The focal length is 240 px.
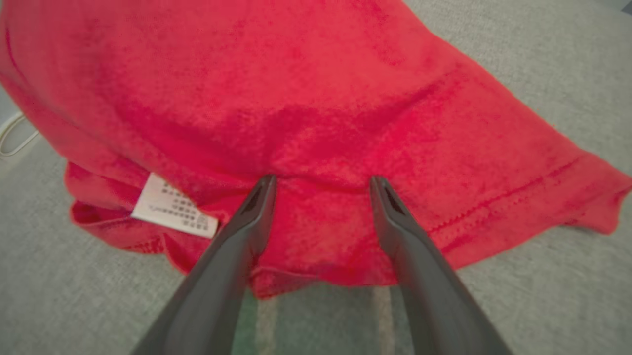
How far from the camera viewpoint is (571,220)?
83 mm

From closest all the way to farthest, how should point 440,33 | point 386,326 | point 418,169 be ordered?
1. point 386,326
2. point 418,169
3. point 440,33

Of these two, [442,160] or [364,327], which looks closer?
[364,327]

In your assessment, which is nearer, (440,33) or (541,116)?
(541,116)

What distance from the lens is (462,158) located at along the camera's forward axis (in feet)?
0.322

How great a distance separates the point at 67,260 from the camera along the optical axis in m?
0.090

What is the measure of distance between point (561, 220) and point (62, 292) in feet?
0.622

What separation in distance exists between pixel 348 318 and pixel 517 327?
0.054 m

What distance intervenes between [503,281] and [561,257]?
0.024 m

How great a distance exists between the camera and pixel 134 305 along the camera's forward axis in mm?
82

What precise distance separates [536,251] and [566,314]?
21 millimetres

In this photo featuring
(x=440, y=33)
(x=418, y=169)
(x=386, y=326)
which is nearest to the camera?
(x=386, y=326)

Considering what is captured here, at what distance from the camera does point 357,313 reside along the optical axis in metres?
0.077

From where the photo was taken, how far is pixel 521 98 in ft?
0.347

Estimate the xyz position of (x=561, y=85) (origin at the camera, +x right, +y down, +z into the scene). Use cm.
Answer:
(11.8, -4.0, 11.0)

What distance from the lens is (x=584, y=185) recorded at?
0.088 metres

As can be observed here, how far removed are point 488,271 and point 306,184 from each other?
0.071 meters

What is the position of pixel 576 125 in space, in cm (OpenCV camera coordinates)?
(11.4, -1.9, 10.0)

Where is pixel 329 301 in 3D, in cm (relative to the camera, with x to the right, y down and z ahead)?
(0.4, 4.3, 7.8)

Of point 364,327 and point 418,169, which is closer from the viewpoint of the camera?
point 364,327

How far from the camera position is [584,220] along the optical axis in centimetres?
8.2

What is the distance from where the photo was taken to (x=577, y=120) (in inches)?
3.96

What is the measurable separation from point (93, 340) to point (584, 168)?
19.6cm
